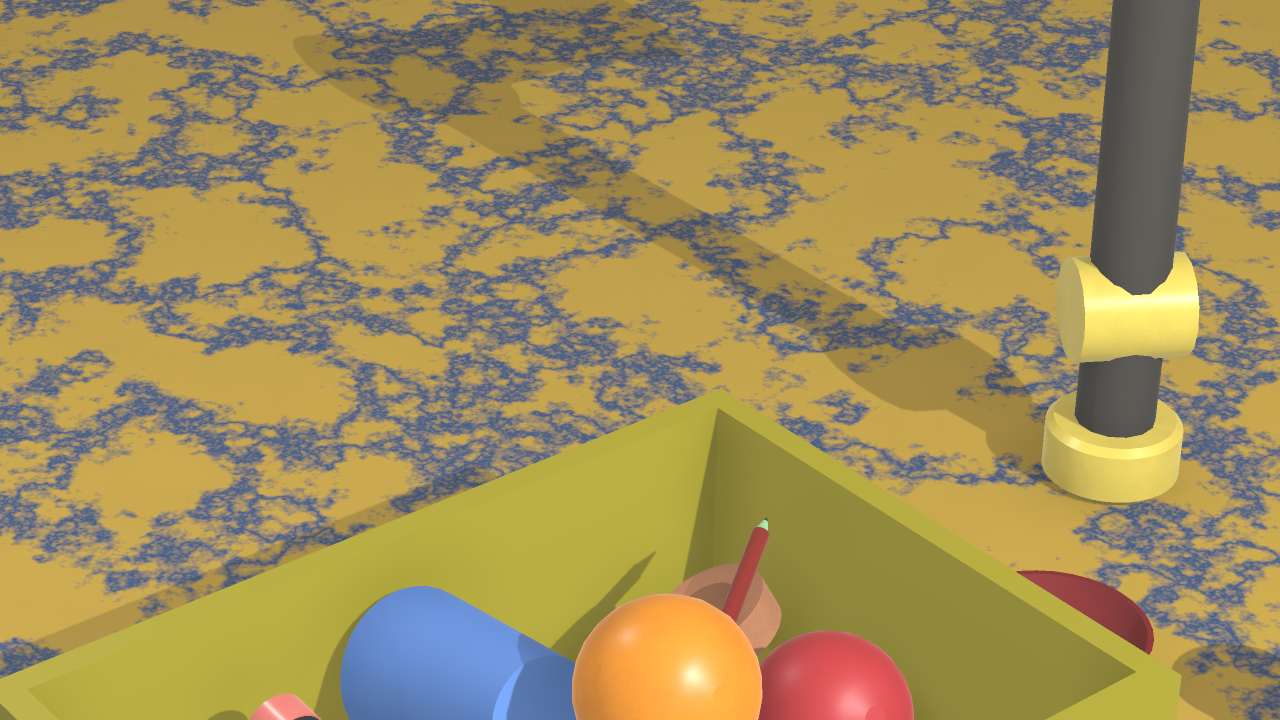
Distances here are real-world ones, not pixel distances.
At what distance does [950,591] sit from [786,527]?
11.3cm

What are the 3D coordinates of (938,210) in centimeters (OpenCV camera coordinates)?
(18.9, -9.4, 189.2)

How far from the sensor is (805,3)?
217.7 centimetres

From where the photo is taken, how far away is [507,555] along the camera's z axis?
139.0 centimetres

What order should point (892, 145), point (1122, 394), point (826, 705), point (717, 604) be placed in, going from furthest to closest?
point (892, 145) → point (1122, 394) → point (717, 604) → point (826, 705)

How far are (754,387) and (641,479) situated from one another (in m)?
0.279

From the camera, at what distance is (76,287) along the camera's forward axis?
5.868 feet

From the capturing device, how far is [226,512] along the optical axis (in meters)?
1.577

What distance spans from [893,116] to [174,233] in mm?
493

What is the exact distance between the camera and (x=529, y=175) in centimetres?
192.7

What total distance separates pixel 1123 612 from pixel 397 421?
424mm

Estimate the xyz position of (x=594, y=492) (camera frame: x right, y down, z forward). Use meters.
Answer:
(-0.021, 0.062, 1.411)

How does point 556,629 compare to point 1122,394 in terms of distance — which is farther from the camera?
point 1122,394

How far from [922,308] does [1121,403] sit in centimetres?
22.7

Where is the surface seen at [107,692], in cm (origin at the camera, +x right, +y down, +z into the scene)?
(-22.5, 14.1, 126.7)

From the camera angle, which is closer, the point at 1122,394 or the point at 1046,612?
the point at 1046,612

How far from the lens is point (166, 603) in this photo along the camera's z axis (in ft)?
4.932

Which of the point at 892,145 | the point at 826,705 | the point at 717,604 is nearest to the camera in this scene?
the point at 826,705

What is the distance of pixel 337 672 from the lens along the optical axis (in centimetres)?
135.0

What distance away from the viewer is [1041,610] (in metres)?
1.297

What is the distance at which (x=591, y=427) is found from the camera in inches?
65.22

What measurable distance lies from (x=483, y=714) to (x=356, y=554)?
0.354 feet

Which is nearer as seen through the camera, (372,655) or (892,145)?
(372,655)
